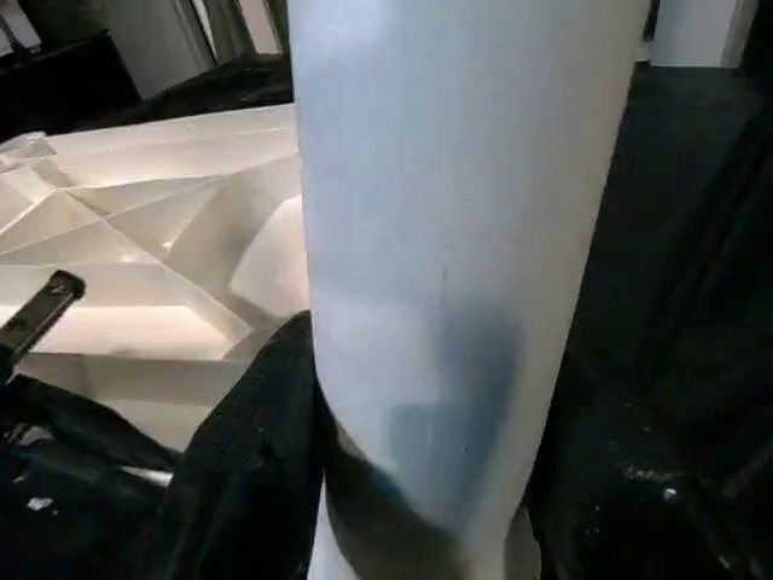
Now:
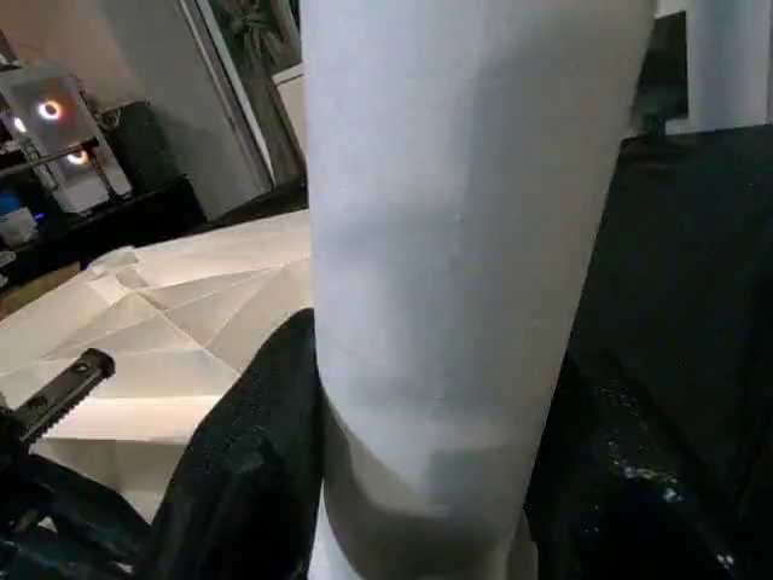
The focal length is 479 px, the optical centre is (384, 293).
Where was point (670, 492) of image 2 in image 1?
on the gripper
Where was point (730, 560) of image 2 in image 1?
on the gripper
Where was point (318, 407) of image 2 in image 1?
on the gripper
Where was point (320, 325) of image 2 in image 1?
on the gripper
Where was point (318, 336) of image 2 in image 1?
on the gripper
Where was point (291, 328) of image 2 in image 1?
on the gripper
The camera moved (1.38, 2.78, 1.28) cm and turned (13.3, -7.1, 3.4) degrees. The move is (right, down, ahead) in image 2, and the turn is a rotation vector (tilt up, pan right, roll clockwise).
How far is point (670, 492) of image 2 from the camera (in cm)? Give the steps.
In image 1: it moves with the camera, so can't triangulate
Estimated depth ≈ 5.3 cm
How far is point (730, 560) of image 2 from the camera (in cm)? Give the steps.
In image 1: it moves with the camera, so can't triangulate
Estimated depth ≈ 4.8 cm
